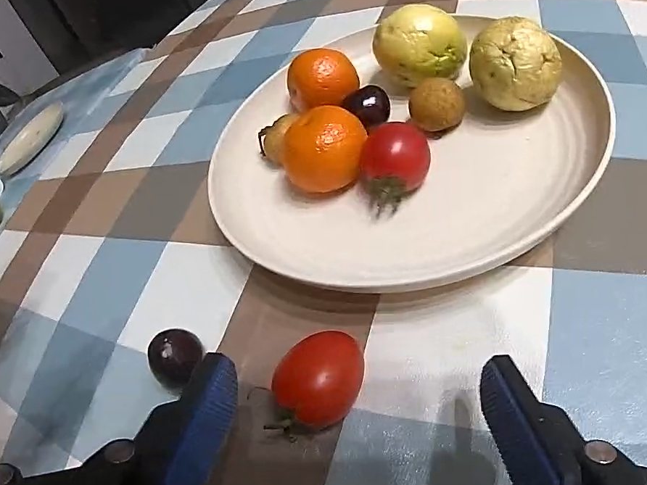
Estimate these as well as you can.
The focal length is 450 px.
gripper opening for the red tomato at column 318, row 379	2.7 cm
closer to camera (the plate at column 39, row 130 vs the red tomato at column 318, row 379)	the red tomato
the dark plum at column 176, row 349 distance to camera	16.4 cm
